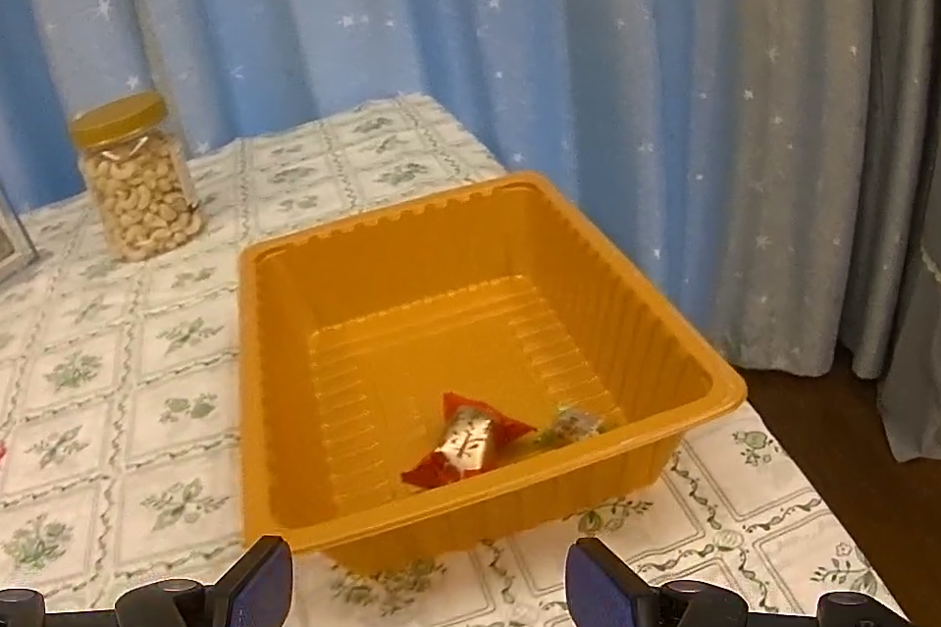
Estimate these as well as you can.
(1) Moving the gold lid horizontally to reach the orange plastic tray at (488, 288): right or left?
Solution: Right.
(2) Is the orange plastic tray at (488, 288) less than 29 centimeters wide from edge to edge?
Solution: Yes.
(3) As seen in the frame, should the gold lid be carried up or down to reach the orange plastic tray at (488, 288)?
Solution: Down.
